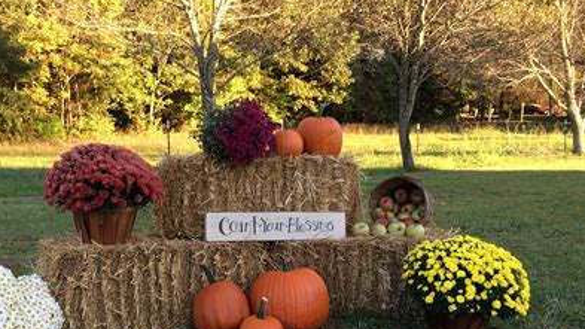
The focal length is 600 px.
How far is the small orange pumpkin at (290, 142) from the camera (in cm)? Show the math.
Edges: (274, 142), (303, 142)
True span ≈ 21.7 cm
Span in the image = 303 − 274 = 29 px
Distance from the camera = focal length × true span / span in the image = 600 × 21.7 / 29 = 449.0 cm
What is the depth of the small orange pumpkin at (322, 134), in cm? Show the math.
Edges: (297, 131), (342, 131)
True span ≈ 33.7 cm
Span in the image = 342 − 297 = 45 px
Distance from the camera = focal length × true span / span in the image = 600 × 33.7 / 45 = 449.3 cm
